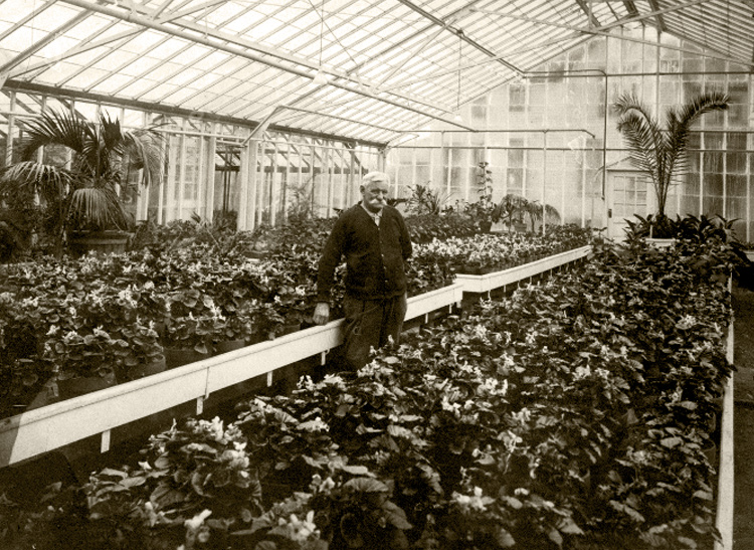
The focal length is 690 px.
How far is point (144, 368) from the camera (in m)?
3.170
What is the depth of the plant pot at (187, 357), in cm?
350.8
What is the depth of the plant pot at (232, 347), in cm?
369.3
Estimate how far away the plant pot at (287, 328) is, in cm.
413.3
